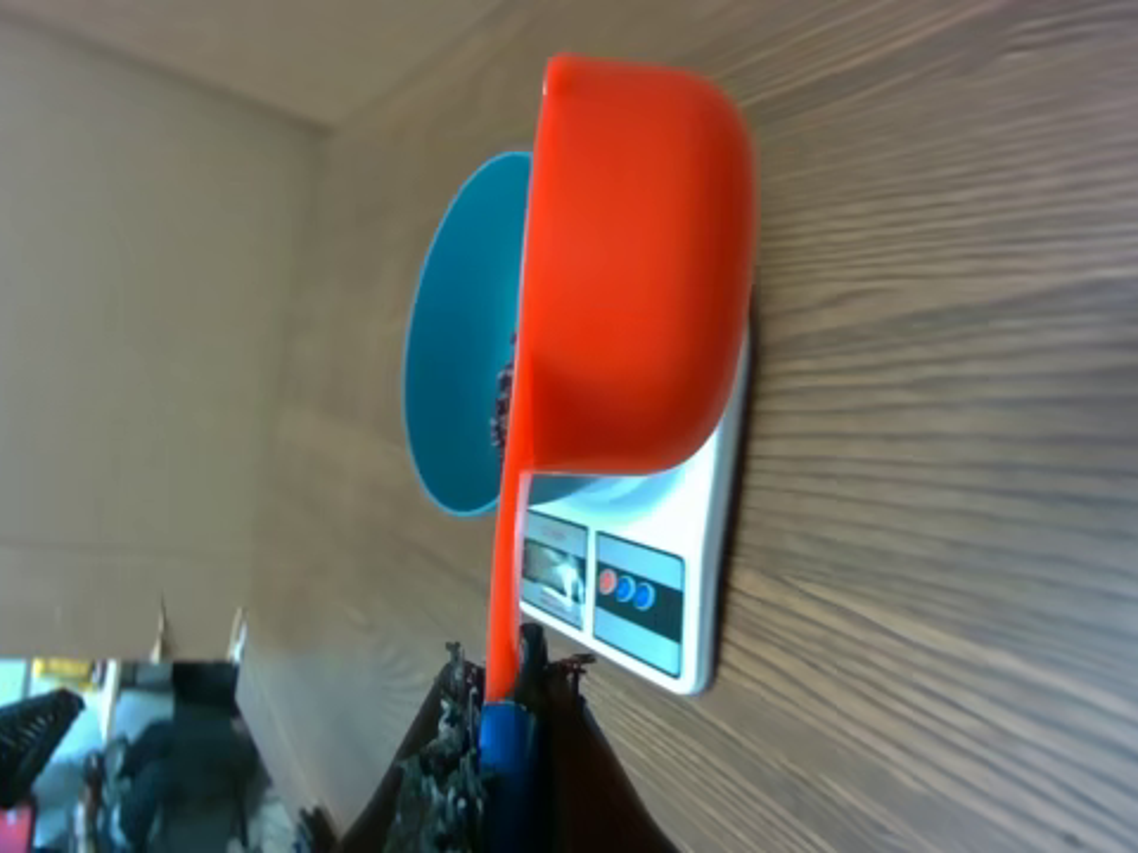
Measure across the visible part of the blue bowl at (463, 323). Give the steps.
Physical size: about 16.5 cm
Edge pixels: (442, 508), (477, 171)
Apparent size = sqrt((477 - 442)^2 + (508 - 171)^2) = 339 px
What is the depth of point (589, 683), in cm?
41.6
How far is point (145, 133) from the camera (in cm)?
95.4
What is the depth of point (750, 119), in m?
0.37
